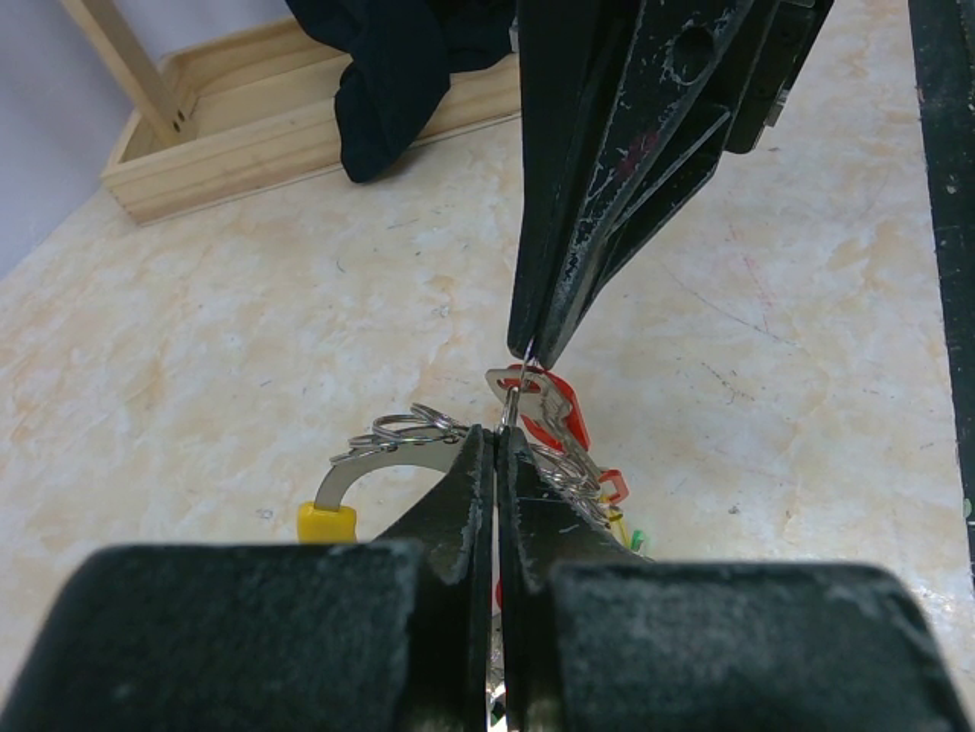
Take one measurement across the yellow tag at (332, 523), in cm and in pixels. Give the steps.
Physical size ≈ 1.6 cm
Endpoints: (297, 523), (355, 523)
Size in pixels = 355 - 297 = 58 px
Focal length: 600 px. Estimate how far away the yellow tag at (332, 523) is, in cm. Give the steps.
Distance = focal length * physical size / size in pixels = 600 * 1.6 / 58 = 16.6 cm
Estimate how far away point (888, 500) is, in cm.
24.5
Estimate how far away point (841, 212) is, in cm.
34.8
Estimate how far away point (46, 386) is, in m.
0.42
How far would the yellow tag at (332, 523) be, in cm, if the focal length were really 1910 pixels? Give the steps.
Distance = focal length * physical size / size in pixels = 1910 * 1.6 / 58 = 52.7 cm
